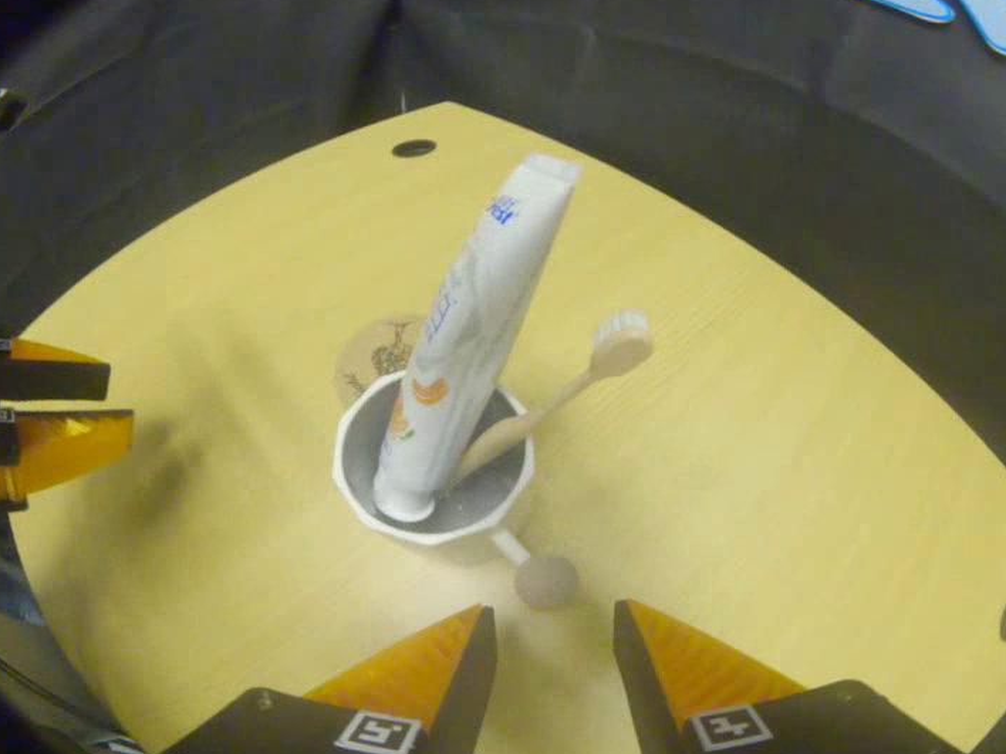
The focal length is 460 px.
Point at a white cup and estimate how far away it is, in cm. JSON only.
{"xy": [455, 538], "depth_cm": 14.7}
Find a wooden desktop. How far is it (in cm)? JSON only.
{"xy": [807, 473], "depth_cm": 27.9}
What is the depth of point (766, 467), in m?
0.280
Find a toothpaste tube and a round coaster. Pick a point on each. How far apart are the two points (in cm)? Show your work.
Toothpaste tube: pixel (475, 318), depth ~ 13.6 cm
Round coaster: pixel (375, 352), depth ~ 29.4 cm
Offset in the image plane ~ 9.9 cm
Depth offset = 29.4 - 13.6 = 15.8 cm
Distance = sqrt(offset in the image plane**2 + depth offset**2) = sqrt(9.9**2 + 15.8**2) = 18.6 cm
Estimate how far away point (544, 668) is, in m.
0.205
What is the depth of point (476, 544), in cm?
16.8
